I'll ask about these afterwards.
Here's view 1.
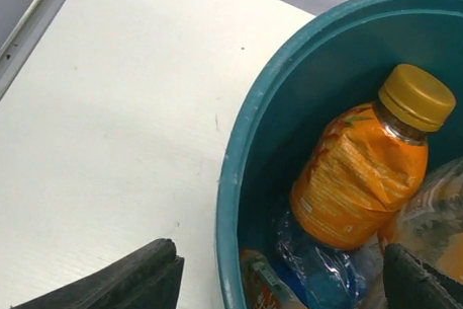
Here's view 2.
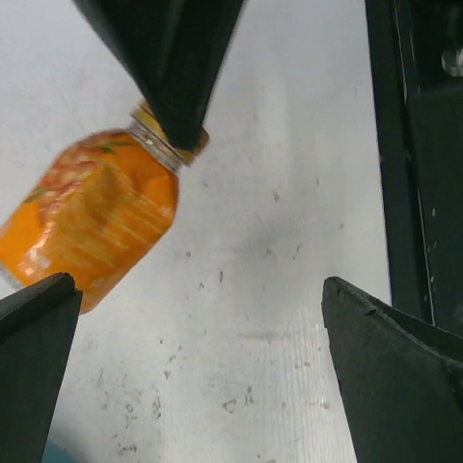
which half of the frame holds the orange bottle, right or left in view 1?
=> Right
